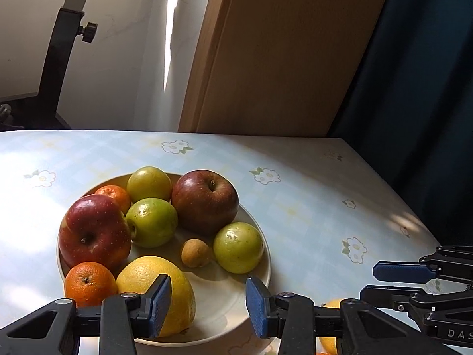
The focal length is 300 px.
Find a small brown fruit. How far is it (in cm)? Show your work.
Position in the image: (197, 253)
Endpoints: (181, 253), (212, 253)
Size in the image = 212 - 181 = 31 px
Real size ≈ 2.8 cm
Depth = focal length * real size / size in the image = 300 * 2.8 / 31 = 27.1 cm
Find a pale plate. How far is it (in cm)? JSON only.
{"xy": [232, 312], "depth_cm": 24.2}
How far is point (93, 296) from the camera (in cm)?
17.8
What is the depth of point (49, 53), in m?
0.56
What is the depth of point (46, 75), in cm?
59.0
